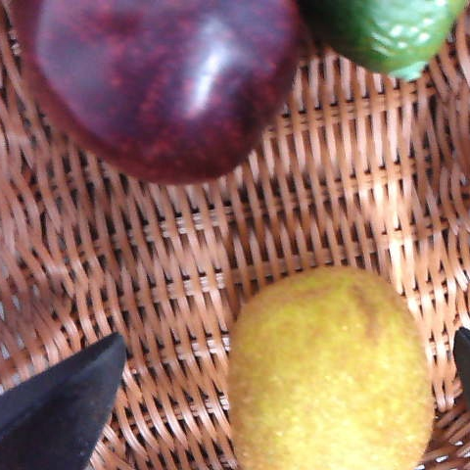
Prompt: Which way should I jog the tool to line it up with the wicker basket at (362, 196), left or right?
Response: right

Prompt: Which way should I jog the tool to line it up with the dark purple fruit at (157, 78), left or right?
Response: left

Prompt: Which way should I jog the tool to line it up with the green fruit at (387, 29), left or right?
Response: right

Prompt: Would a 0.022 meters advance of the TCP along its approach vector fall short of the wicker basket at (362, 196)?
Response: Yes.

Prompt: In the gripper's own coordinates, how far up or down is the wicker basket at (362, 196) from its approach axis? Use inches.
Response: up: 1.2

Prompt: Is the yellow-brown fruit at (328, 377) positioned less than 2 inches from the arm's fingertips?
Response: Yes.

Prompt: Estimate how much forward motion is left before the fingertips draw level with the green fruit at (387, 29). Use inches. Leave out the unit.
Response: 0.4

